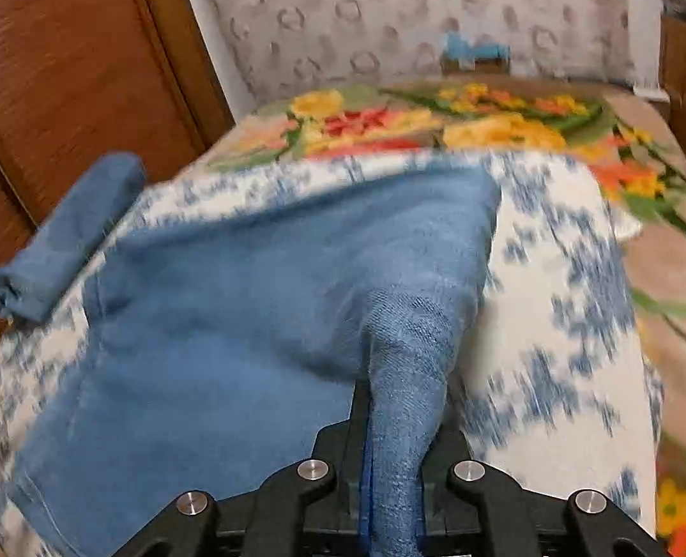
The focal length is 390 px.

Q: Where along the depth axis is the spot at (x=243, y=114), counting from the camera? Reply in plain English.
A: About 2.26 m from the camera.
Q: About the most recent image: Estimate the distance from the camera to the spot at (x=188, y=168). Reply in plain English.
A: It's roughly 1.16 m from the lens.
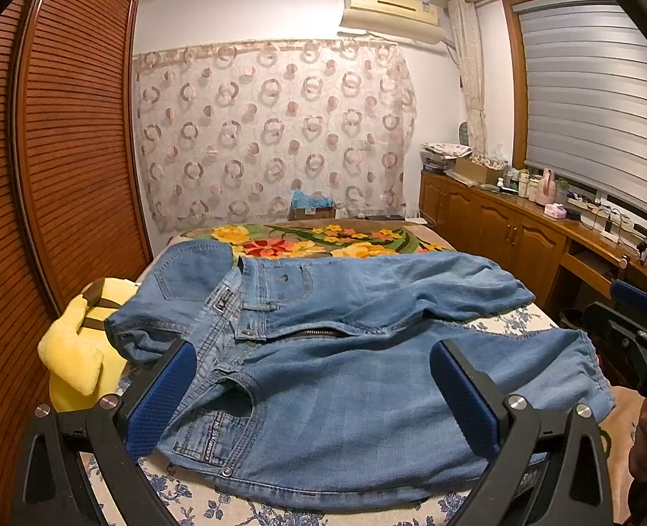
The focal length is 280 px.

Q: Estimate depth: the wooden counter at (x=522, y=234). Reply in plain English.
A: Roughly 1.29 m from the viewpoint.
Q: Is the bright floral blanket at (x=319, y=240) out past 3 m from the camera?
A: no
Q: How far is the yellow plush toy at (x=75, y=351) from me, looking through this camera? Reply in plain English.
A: The depth is 0.35 m.
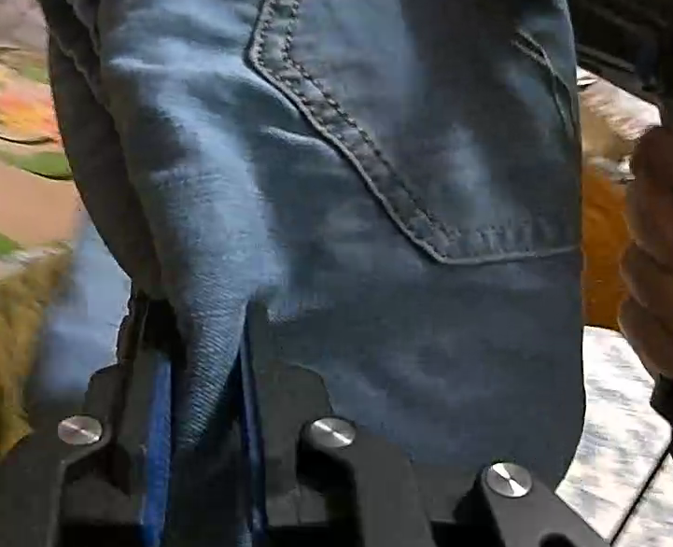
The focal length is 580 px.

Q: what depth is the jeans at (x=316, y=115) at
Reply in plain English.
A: Maybe 0.14 m.
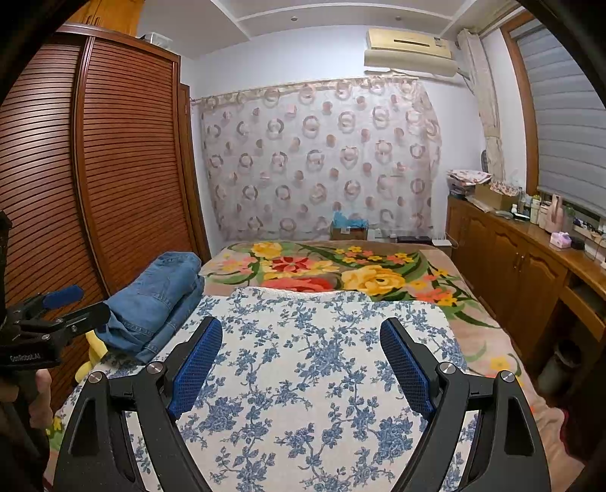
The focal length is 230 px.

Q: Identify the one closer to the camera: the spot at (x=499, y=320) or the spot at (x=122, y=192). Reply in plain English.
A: Closer: the spot at (x=122, y=192)
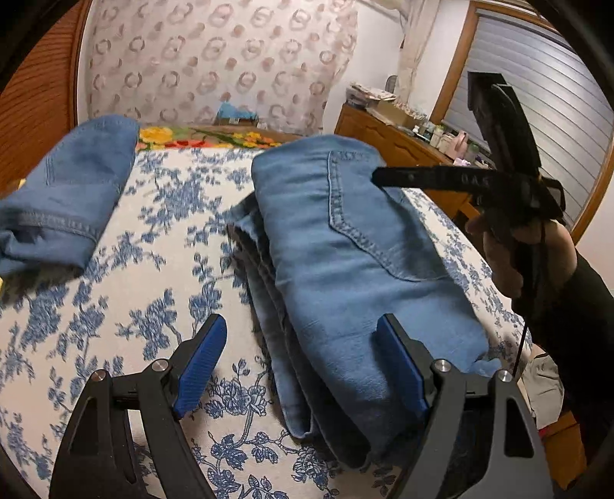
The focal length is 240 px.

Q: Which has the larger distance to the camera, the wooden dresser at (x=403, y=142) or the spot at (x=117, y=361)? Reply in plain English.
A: The wooden dresser at (x=403, y=142) is the more distant one.
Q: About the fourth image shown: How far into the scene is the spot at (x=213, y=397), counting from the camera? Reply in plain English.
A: Its depth is about 0.27 m.
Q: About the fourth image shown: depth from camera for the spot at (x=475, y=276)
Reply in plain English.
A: 1.46 m from the camera.
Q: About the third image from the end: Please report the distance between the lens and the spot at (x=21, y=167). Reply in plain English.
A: The spot at (x=21, y=167) sits about 0.78 m away.
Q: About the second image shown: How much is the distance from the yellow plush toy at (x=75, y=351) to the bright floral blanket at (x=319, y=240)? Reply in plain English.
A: Estimated: 1.12 m.
